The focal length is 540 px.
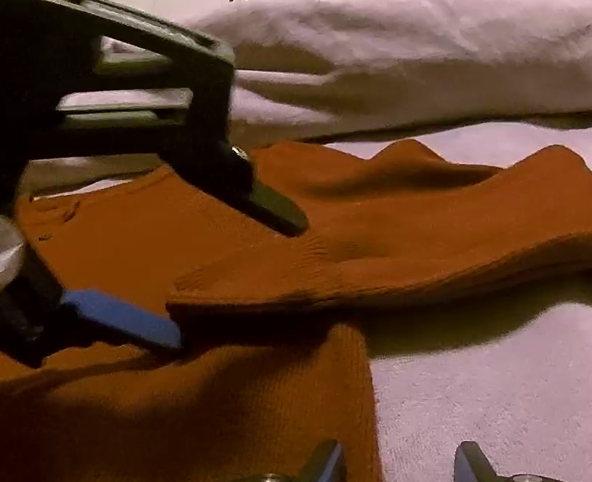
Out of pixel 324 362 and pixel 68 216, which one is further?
pixel 68 216

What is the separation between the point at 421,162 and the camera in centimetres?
35.6

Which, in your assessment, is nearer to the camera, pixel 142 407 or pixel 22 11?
pixel 22 11

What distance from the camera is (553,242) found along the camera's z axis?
0.630 feet

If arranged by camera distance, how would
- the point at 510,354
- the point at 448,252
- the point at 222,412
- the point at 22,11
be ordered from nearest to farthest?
the point at 22,11 < the point at 222,412 < the point at 510,354 < the point at 448,252

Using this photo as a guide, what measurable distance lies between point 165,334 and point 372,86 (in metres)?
0.365

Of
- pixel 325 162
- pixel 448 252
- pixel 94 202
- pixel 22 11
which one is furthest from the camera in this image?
pixel 94 202

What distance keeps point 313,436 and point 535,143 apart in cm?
37.1

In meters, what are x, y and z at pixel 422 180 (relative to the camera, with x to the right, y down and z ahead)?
(0.082, -0.041, 0.348)

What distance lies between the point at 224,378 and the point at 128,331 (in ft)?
0.125

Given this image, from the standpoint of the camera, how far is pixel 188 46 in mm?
147

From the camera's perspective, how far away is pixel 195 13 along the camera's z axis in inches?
22.99

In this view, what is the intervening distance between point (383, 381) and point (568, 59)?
1.397ft

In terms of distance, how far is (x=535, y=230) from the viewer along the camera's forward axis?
212 millimetres

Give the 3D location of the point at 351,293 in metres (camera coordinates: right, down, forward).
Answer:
(0.019, 0.018, 0.187)

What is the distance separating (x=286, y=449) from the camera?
0.458ft

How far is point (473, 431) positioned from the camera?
0.151 meters

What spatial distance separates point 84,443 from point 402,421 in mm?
101

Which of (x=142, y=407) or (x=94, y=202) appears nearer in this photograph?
(x=142, y=407)

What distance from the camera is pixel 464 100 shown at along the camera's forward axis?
483 mm

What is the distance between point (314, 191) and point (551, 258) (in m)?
0.195

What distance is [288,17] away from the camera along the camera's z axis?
0.510m

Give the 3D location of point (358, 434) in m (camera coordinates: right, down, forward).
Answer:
(0.017, 0.054, 0.145)
